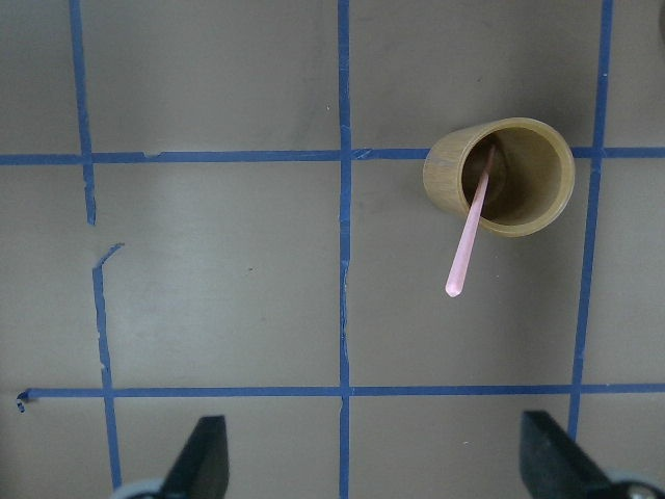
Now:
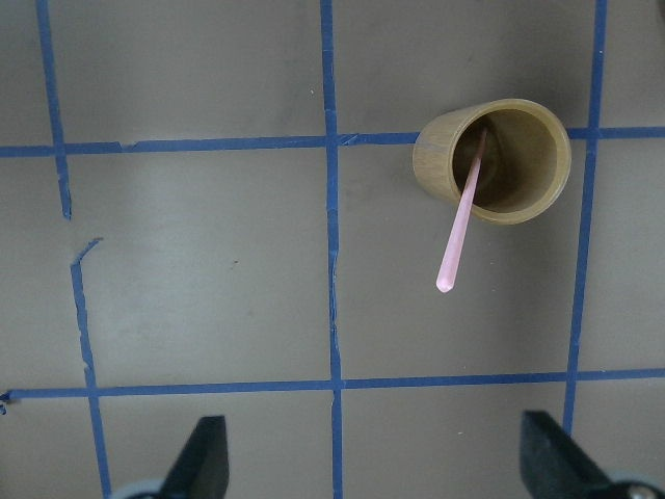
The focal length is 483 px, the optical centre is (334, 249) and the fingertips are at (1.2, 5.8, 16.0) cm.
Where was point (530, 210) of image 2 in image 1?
[536, 223]
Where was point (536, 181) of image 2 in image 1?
[542, 196]
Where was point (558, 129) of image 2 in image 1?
[563, 147]
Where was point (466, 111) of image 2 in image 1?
[475, 129]
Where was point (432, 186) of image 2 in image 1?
[442, 199]
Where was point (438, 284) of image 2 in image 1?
[447, 289]
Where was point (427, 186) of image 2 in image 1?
[437, 200]
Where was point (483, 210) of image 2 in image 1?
[490, 222]
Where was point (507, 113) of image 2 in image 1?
[514, 132]
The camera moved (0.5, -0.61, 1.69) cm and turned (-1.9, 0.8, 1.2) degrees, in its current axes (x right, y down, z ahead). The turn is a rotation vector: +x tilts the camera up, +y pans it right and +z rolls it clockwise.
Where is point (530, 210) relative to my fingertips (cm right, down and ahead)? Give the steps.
In image 1: (536, 223)
Lens distortion: small
With the camera's turn undone = (536, 223) rotated by (1.9, -0.8, -1.2) degrees = (528, 203)
Disparity in y = 203 - 210 = -7 px, too small to triangulate
Depth ≈ 32.7 cm
Right of the camera = (x - centre x) · depth / focal length = (530 - 334) · 32.7 / 483 = 13.3 cm
Down from the camera = (y - centre y) · depth / focal length = (210 - 249) · 32.7 / 483 = -2.6 cm
From the fingertips = (right, down, depth) - fingertips = (13.3, -2.6, 32.7) - (1.2, 5.8, 16.0) = (12.1, -8.4, 16.7) cm
Between the fingers? no
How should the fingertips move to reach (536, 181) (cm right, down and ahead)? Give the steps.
In image 1: (542, 196)
Lens distortion: small
With the camera's turn undone = (542, 196) rotated by (1.9, -0.8, -1.2) degrees = (534, 176)
Disparity in y = 176 - 181 = -5 px, too small to triangulate
Depth ≈ 35.1 cm
Right of the camera = (x - centre x) · depth / focal length = (536 - 334) · 35.1 / 483 = 14.7 cm
Down from the camera = (y - centre y) · depth / focal length = (181 - 249) · 35.1 / 483 = -4.9 cm
From the fingertips = (right, down, depth) - fingertips = (14.7, -4.9, 35.1) - (1.2, 5.8, 16.0) = (13.5, -10.7, 19.1) cm
Between the fingers? no
